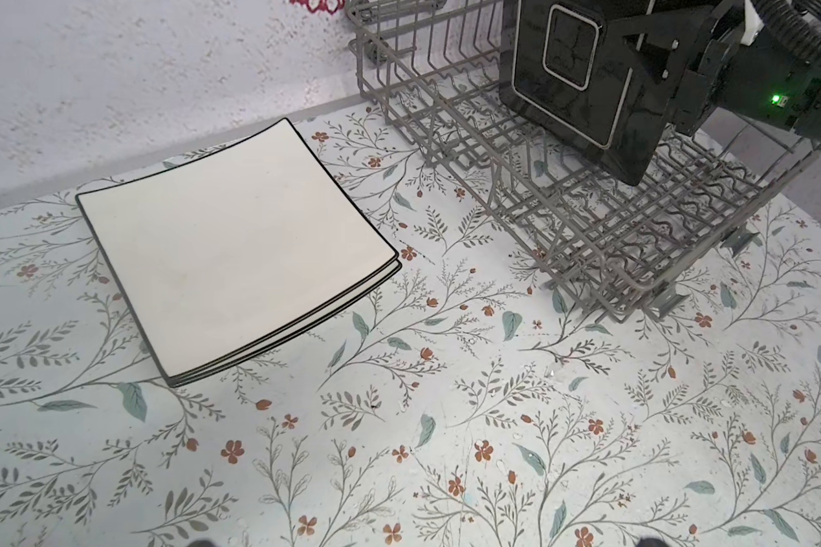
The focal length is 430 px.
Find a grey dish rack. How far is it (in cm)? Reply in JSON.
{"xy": [613, 237], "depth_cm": 49.6}
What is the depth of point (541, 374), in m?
0.40
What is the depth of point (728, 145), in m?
0.58
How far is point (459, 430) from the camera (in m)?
0.36
